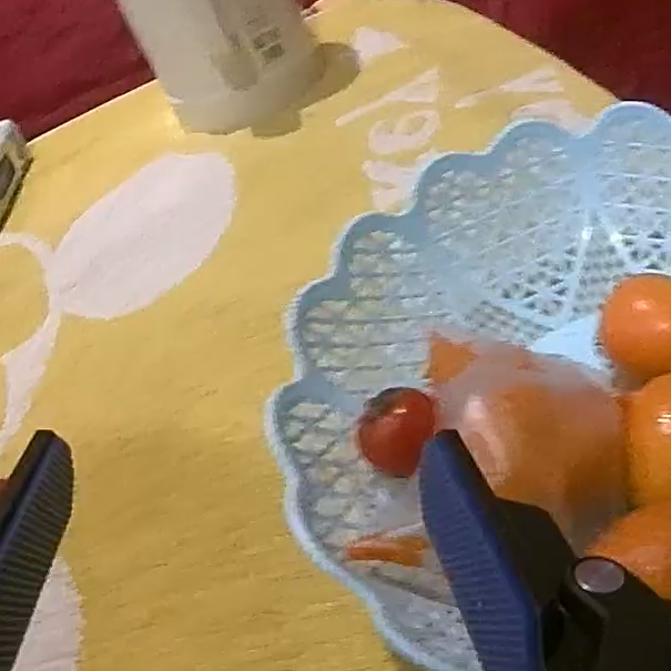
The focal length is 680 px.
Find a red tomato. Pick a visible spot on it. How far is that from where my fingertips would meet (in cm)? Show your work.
Where the fingertips would meet: pixel (246, 460), depth ≈ 12.9 cm
Red tomato: pixel (398, 424), depth ≈ 18.6 cm
Forward = object depth − fingertip depth = 18.6 − 12.9 = 5.7 cm
Right of the fingertips ≈ 4.3 cm
Down from the fingertips ≈ 0.6 cm
Total distance = √(forward² + right² + down²) = √(5.7² + 4.3² + 0.6²) = 7.2 cm
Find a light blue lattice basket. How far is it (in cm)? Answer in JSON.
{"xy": [515, 239], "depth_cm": 25.2}
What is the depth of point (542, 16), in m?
0.899
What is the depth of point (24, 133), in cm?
102.2
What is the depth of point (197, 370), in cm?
31.2
